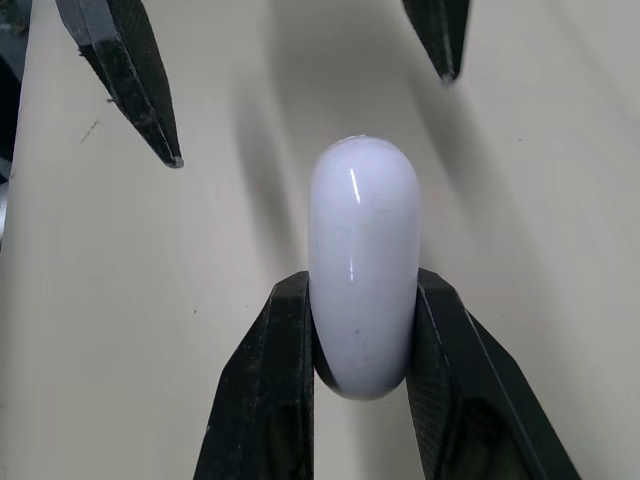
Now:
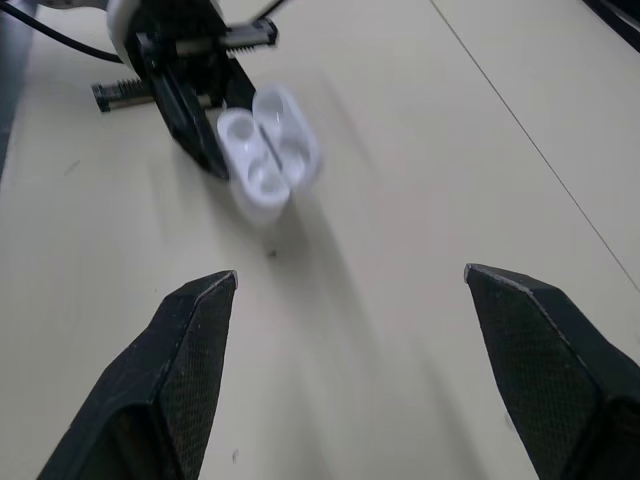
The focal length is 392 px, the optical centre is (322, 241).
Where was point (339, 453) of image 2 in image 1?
out of view
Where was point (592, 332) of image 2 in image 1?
on the gripper
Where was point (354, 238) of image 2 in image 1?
[490, 221]
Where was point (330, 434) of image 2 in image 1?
out of view
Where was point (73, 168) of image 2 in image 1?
[89, 129]
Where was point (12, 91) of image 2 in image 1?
[16, 25]
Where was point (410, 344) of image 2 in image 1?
[592, 412]
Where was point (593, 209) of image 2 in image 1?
out of view
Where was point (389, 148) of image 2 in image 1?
[546, 57]
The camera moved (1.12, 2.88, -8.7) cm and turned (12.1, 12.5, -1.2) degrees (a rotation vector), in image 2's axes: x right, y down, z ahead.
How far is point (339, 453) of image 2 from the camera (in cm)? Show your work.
Same point in image 1: out of view, so can't triangulate
Depth by eye ~ 18.6 cm
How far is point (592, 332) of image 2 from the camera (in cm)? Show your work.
Same point in image 1: it moves with the camera, so can't triangulate
Depth by eye ~ 6.6 cm
